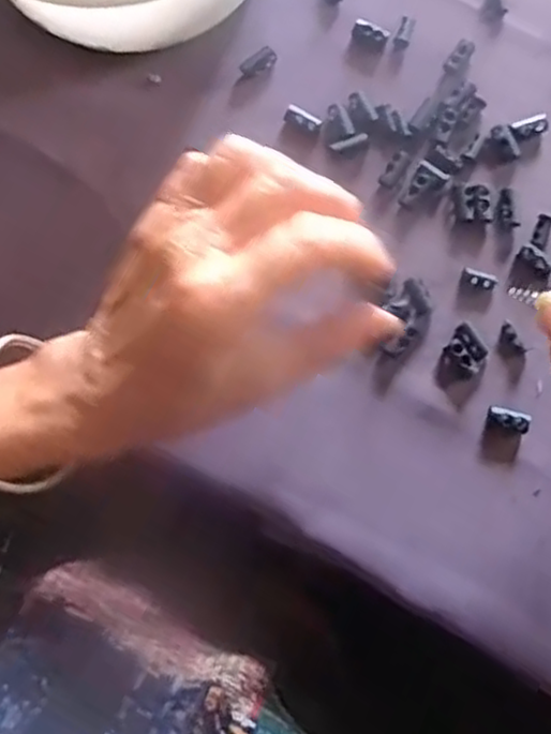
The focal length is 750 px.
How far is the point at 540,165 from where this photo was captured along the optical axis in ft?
1.152

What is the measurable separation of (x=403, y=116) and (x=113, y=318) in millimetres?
178

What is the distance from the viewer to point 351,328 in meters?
0.274

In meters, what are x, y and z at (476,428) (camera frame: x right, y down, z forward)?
(0.092, 0.026, 0.349)

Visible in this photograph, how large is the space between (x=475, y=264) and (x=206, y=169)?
151 millimetres

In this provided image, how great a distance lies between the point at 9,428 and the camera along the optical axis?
0.283 meters

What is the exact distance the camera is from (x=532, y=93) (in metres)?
0.354

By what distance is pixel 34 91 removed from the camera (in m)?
0.361

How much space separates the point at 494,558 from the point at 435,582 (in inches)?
1.11

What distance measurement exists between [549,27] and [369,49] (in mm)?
92

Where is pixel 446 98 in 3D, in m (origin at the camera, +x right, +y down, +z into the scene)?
(0.084, -0.133, 0.351)

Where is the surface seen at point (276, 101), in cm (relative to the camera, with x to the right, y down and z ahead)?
(0.0, -13.4, 35.9)

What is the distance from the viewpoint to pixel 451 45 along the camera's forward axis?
35.5 cm

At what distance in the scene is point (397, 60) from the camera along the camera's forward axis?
1.175ft

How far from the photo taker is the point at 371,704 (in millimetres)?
644

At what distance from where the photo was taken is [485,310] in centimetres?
35.0

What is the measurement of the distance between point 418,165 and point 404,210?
0.075 ft
